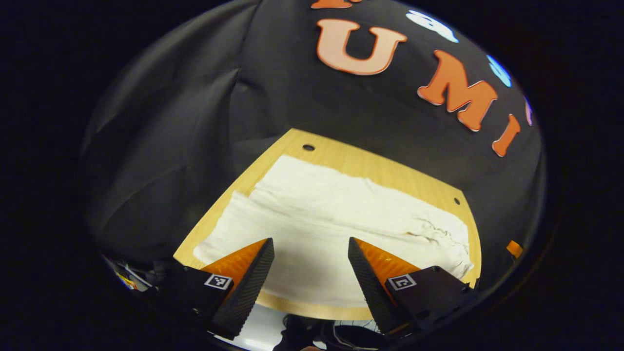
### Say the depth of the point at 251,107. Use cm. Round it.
around 66 cm

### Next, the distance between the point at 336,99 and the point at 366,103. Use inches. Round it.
around 5 in

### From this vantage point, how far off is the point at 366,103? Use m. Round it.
around 0.55 m

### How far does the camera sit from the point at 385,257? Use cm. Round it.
around 10 cm

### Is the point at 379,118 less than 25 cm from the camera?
no

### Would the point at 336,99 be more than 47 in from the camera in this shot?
no

